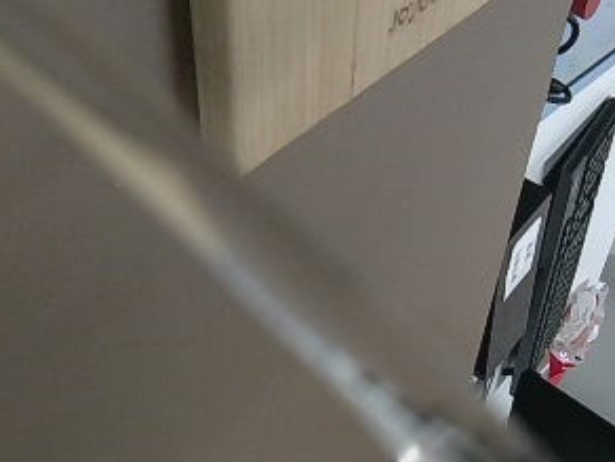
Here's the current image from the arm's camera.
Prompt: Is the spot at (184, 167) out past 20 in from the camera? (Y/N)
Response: N.

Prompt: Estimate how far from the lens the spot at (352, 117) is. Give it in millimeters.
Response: 424 mm.

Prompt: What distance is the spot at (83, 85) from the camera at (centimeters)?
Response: 28.3 cm.

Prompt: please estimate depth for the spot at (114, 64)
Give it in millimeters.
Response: 291 mm.

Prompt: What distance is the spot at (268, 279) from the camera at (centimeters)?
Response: 41.0 cm.

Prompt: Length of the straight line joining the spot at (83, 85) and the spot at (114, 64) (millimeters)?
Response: 13 mm.

